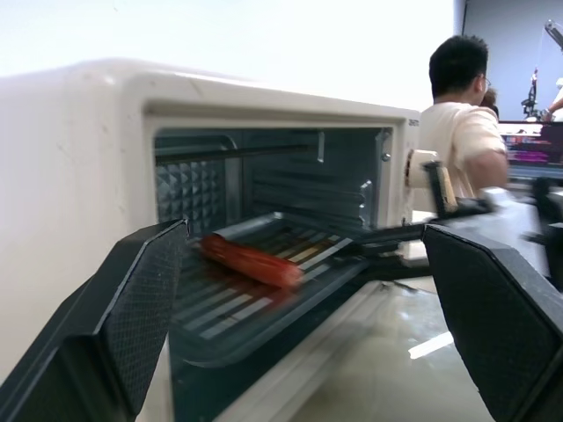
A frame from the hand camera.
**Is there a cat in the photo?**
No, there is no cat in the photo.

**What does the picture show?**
A gripper's fingers are in front of an open toaster oven with a sausage-like item on its tray, and a person stands in the background.

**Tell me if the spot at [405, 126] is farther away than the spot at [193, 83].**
Yep

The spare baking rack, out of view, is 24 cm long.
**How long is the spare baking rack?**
24 cm

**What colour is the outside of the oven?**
Cream white

